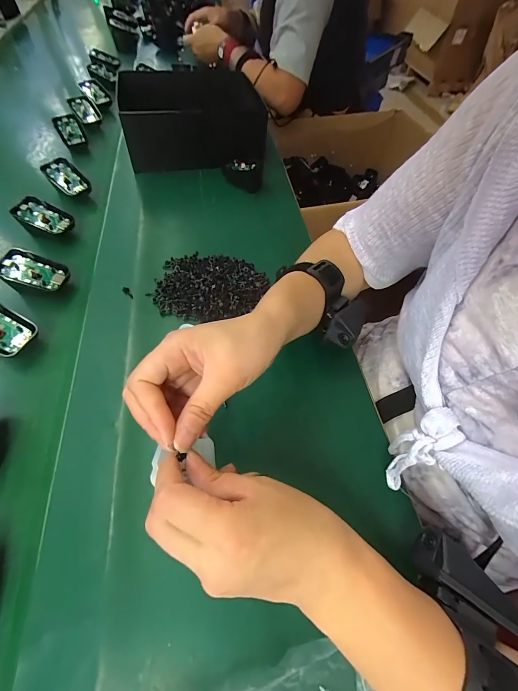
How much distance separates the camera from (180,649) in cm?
21.1

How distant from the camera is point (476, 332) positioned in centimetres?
21.0

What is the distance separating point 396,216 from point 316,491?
264mm

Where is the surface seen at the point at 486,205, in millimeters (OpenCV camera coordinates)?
(144, -89, 195)

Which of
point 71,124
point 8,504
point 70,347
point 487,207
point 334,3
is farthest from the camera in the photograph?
point 334,3

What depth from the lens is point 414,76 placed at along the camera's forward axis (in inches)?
79.72

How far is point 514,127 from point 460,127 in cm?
4.5

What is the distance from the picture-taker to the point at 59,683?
0.191 m

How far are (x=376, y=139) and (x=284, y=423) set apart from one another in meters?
0.969

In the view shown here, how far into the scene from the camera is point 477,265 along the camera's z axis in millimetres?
204

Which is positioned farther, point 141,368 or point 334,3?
point 334,3

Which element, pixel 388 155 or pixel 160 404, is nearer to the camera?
pixel 160 404

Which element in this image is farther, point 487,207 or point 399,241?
point 399,241

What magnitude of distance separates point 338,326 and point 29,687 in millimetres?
328

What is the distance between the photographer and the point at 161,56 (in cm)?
82.6

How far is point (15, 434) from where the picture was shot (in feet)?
0.935

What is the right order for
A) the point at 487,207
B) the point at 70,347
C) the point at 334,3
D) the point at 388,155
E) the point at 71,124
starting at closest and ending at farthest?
1. the point at 487,207
2. the point at 70,347
3. the point at 71,124
4. the point at 334,3
5. the point at 388,155

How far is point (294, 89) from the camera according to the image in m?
0.675

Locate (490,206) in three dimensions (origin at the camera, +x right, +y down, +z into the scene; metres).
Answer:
(0.144, -0.087, 0.191)

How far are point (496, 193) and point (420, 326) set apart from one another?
0.104 metres

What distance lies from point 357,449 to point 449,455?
96mm

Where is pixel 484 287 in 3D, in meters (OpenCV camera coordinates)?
(0.147, -0.038, 0.200)

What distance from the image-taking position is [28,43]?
0.877 meters
